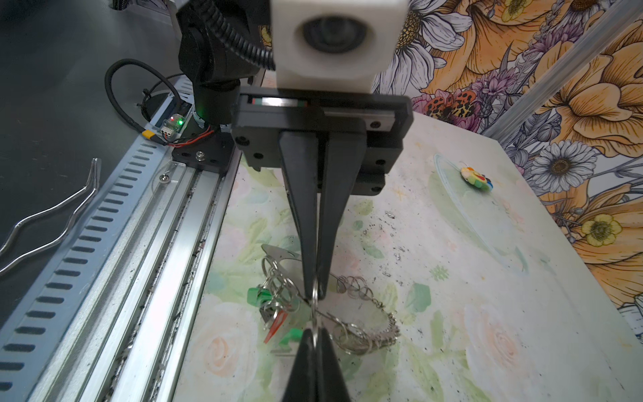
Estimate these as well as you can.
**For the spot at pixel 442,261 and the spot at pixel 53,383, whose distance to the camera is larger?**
The spot at pixel 442,261.

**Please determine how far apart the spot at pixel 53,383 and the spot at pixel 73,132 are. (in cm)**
About 25.8 centimeters.

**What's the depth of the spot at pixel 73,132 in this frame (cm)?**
About 27.4 centimeters.

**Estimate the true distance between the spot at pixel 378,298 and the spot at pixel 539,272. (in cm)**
About 35.1 centimeters.

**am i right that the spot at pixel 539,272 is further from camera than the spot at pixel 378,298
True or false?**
True.

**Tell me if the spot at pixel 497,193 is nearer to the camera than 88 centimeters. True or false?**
True.

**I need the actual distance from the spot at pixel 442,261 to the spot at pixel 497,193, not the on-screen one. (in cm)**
About 30.3 centimeters.

